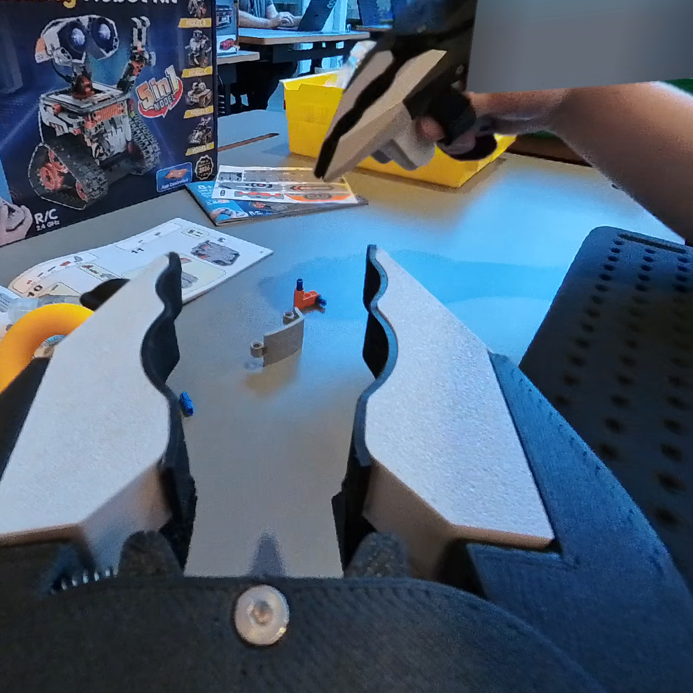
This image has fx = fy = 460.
The 3D distance between point (64,40) and point (449,185) comes to 45.6 centimetres.
Measured from the camera, point (571,493) is 7.5 centimetres away.
Measured from the camera, point (544,650) is 5.5 centimetres away.
